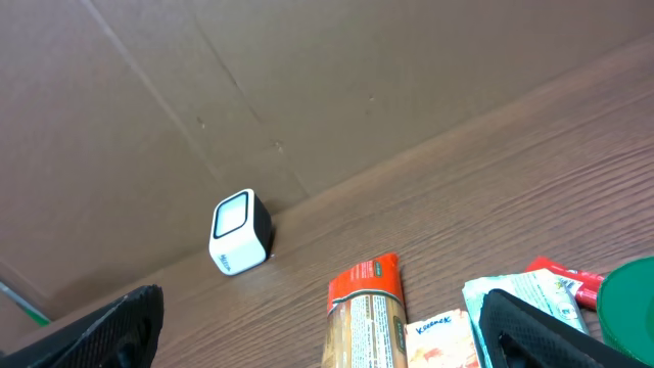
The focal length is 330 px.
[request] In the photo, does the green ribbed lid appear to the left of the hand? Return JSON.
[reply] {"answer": false}
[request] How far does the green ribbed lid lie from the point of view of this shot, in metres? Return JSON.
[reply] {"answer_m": 0.15}
